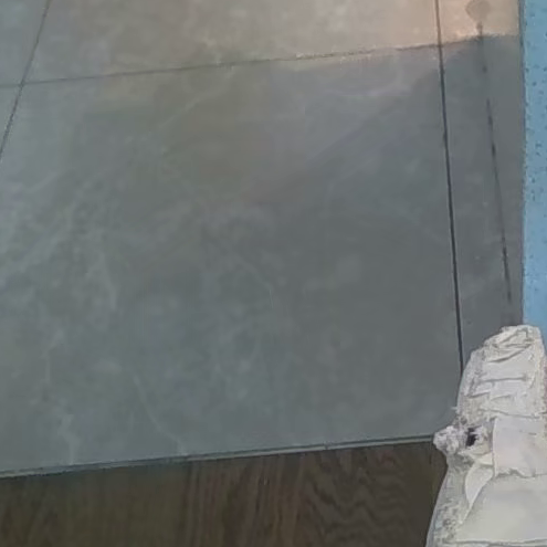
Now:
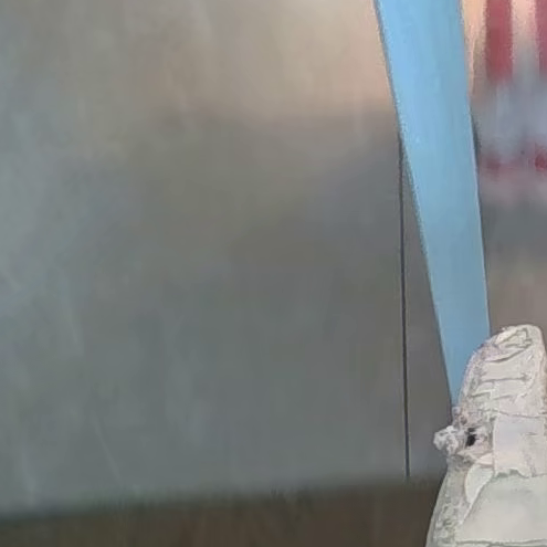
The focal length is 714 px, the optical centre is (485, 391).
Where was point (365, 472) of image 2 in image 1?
[420, 428]
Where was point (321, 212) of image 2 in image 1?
[361, 157]
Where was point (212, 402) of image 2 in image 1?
[257, 356]
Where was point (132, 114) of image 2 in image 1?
[155, 54]
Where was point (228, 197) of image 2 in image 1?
[262, 141]
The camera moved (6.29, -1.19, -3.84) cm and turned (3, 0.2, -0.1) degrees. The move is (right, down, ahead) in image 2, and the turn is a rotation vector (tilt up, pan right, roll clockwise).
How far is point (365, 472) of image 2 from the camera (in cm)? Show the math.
Same point in image 1: (420, 428)
Lens distortion: small
With the camera's turn undone = (420, 428) rotated by (-3, -0.2, 0.1) degrees = (417, 466)
Disparity in x = 417 - 365 = 52 px
Pixels from centre = 417 - 485 = -68 px
Depth = (focal length * move right - pixels from centre * move ahead) / disparity = (714 * 6.29 - (-68) * (-3.84)) / 52 = (4491.06 - 261.12) / 52 = 4229.94 / 52 = 81.3 cm
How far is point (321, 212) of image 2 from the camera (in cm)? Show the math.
Same point in image 1: (361, 157)
Lens distortion: small
With the camera's turn undone = (361, 157) rotated by (-3, -0.2, 0.1) degrees = (361, 197)
Disparity in x = 361 - 321 = 40 px
Pixels from centre = 361 - 485 = -124 px
Depth = (focal length * move right - pixels from centre * move ahead) / disparity = (714 * 6.29 - (-124) * (-3.84)) / 40 = (4491.06 - 476.16) / 40 = 4014.9 / 40 = 100.4 cm
